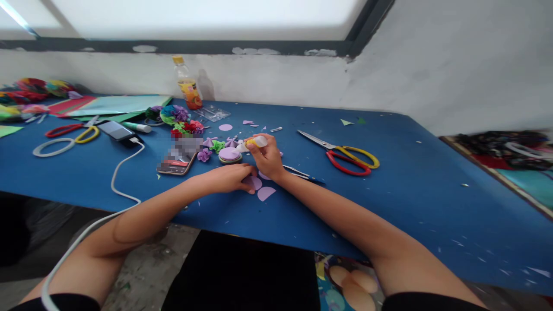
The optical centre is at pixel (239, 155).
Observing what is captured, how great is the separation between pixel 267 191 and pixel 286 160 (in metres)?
0.122

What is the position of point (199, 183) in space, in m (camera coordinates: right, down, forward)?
(-0.064, 0.061, 0.221)

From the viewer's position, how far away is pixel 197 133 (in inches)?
16.99

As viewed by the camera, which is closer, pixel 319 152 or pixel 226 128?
pixel 319 152

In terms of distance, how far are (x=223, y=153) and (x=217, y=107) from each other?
1.112 feet

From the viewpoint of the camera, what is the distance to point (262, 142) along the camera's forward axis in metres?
0.270

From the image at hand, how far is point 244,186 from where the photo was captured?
0.906 ft

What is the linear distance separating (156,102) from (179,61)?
0.251m

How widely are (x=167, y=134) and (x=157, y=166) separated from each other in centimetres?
15.4

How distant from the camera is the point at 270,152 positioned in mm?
271

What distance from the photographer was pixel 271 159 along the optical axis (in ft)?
0.890

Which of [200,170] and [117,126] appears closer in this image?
[200,170]

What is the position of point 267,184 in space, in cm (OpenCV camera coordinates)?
(6.4, 8.9, 31.3)

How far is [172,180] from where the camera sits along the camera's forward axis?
32.8cm

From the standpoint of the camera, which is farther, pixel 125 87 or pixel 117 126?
pixel 125 87

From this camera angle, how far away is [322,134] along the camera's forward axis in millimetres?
431

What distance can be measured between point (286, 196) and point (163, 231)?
3.417ft

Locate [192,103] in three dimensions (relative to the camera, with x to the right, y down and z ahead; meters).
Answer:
(-0.178, -0.260, 0.528)

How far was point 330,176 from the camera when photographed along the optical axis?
1.045ft

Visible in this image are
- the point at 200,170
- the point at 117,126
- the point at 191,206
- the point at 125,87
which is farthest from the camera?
the point at 125,87

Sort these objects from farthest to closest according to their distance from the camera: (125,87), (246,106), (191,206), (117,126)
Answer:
(125,87) > (246,106) > (117,126) > (191,206)

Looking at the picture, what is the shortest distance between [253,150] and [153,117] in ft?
1.317

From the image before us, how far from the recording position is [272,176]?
0.283 metres
